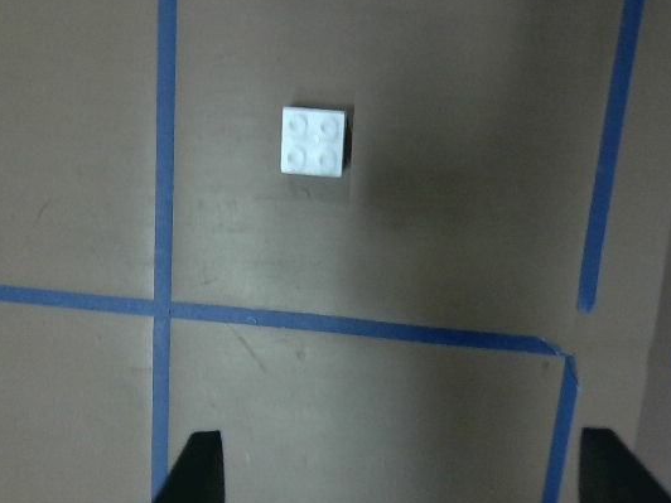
Give the along-axis distance from the fingertip plane to the white block. No need to be exact.
149 mm
Q: Based on the wrist camera image, which vertical direction must the end effector shift to point directly at the white block?
up
The gripper must shift which way to line up with the white block, left or right?
left
